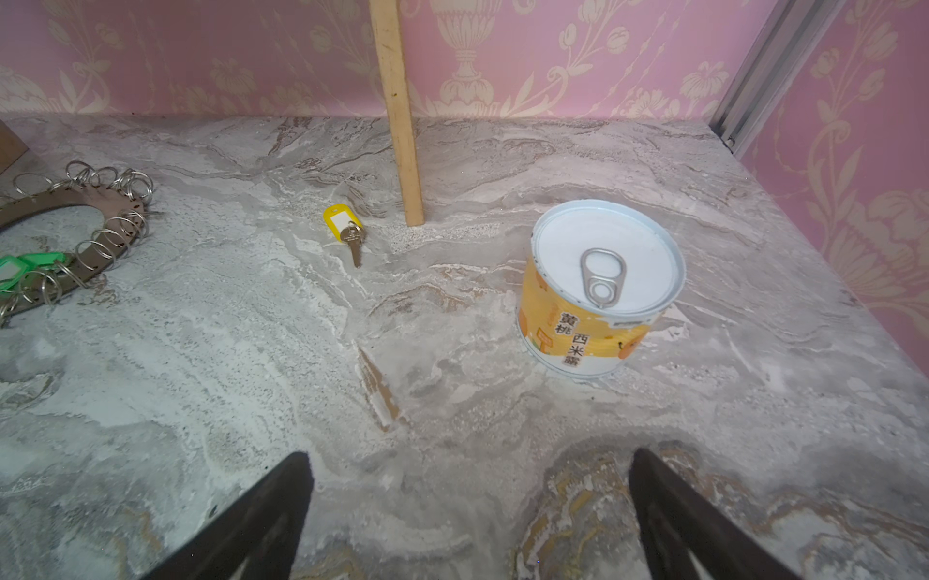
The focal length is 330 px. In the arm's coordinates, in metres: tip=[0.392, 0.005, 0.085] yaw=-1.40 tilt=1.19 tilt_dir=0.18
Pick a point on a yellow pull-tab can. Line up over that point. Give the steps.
Yellow pull-tab can: at (603, 286)
Spot straight below the gripper: (464, 513)
Offset right in the picture ≈ 0.066 m
Offset up in the picture ≈ 0.076 m
Picture right, in the arm's axes = (cos(yaw), sin(yaw)) = (cos(-1.40), sin(-1.40)) = (0.170, -0.985)
Picture up, in the arm's axes = (-sin(yaw), cos(yaw)) = (0.985, 0.170)
Move = offset right × picture right + offset up × picture up = 0.066 × (0.170, -0.985) + 0.076 × (0.985, 0.170) = (0.086, -0.052) m
Goal = tip + move = (0.392, 0.005) + (0.086, -0.052) = (0.478, -0.047) m
Distance to move = √(0.086² + (-0.052)²) = 0.100 m
Lined up before the move (within 0.02 m)? 0.100 ≥ 0.02, so no
